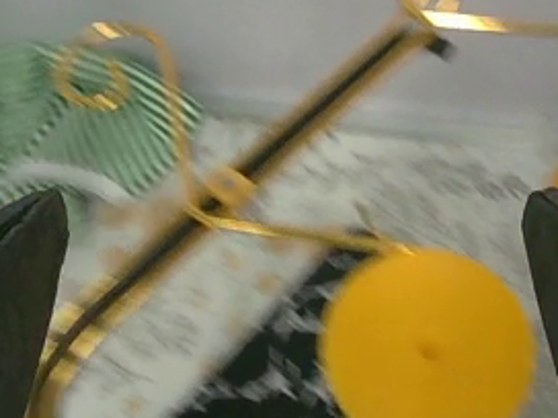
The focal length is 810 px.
The spot at pixel [1, 17] vs the spot at pixel [401, 261]: how much deeper into the scene is the first in meters? -> It's 0.441 m deeper.
From where this photo was taken, how far away is the spot at pixel [3, 248] in meters? -> That's 0.122 m.
which is deeper the spot at pixel [1, 314] or the spot at pixel [472, 132] -> That would be the spot at pixel [472, 132].
